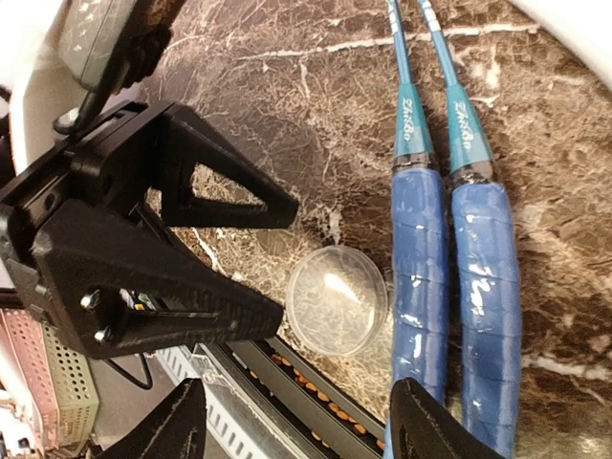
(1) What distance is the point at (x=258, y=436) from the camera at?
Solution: Roughly 8.2in.
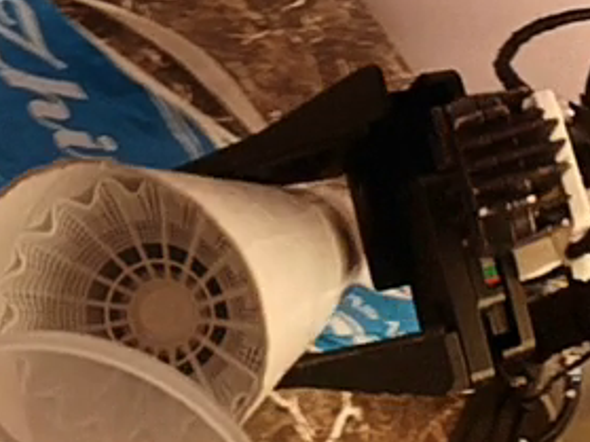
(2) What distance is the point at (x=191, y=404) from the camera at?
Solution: Roughly 3.7in.
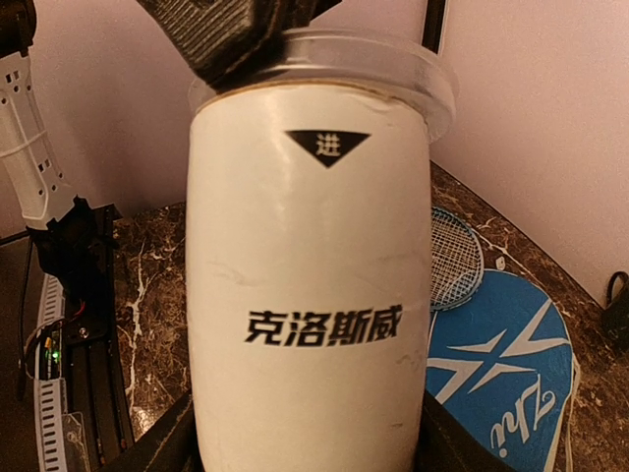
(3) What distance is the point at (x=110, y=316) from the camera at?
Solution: Roughly 15.7in.
